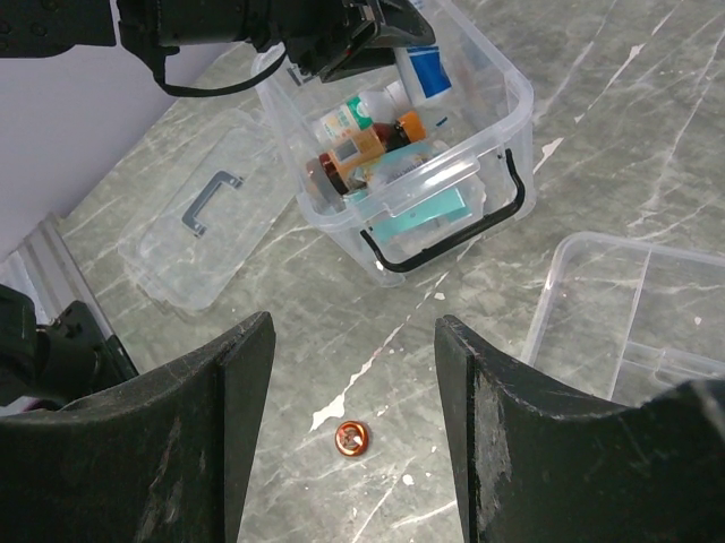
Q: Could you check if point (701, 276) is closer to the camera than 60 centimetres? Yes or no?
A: Yes.
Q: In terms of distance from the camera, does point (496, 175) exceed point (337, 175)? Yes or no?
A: No.
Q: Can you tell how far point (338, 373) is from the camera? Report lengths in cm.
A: 37.4 centimetres.
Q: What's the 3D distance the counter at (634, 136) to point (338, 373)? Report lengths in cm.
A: 31.4 centimetres.
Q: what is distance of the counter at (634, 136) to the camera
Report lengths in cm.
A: 36.2 centimetres.
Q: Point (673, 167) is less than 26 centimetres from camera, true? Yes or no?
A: No.
